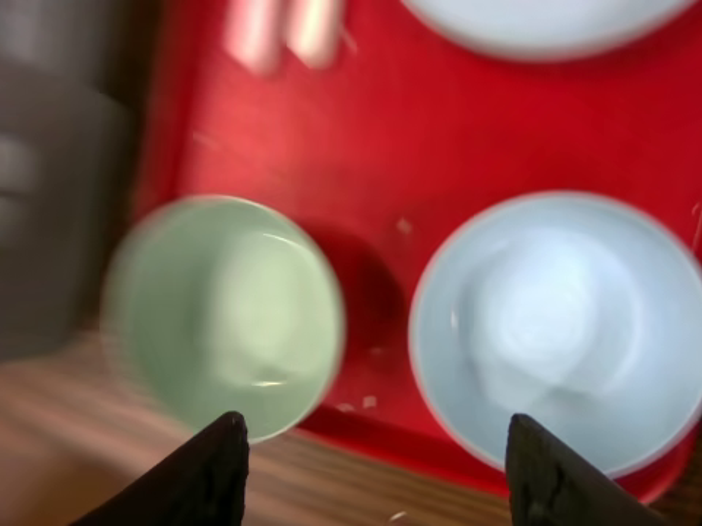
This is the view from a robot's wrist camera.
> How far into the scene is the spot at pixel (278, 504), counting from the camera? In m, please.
0.279 m
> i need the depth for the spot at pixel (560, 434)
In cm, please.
21.4 cm
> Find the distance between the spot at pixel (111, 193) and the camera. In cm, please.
30.1 cm
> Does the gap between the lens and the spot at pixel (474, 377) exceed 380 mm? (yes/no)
no
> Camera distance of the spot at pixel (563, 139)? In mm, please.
229 mm
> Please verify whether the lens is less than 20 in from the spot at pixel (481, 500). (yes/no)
yes
